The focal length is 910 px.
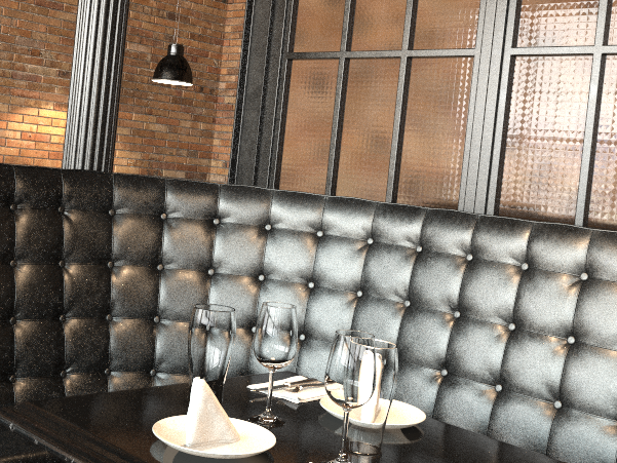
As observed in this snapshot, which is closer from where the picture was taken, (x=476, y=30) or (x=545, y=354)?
(x=545, y=354)

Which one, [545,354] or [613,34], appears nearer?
[545,354]

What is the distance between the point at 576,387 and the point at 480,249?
1.59 ft

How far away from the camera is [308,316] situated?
9.92ft

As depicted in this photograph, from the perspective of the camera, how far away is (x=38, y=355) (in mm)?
2781

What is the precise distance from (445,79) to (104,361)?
1.59 metres

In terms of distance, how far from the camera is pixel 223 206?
311 centimetres

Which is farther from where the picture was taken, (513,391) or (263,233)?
(263,233)

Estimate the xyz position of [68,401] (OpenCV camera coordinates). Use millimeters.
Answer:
(-497, 352, 1873)

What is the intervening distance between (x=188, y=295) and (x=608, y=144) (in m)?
1.44

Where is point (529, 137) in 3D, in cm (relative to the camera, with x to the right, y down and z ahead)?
(75, -32, 315)

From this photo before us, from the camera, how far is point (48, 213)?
2849 millimetres

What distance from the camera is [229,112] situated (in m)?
9.06

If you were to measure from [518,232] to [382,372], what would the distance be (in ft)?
3.48

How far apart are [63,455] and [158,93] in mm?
7263

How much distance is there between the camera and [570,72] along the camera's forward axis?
3052 millimetres

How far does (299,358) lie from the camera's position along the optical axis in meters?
3.01

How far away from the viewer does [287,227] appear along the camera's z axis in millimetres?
3093

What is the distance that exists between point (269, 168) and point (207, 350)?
207cm

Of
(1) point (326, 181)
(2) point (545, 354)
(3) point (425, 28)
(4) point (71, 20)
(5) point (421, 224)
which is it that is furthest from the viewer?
(4) point (71, 20)

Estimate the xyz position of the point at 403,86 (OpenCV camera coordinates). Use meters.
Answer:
(0.36, -0.55, 3.48)

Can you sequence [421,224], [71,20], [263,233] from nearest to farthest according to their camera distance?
[421,224] → [263,233] → [71,20]

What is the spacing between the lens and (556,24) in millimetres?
3085
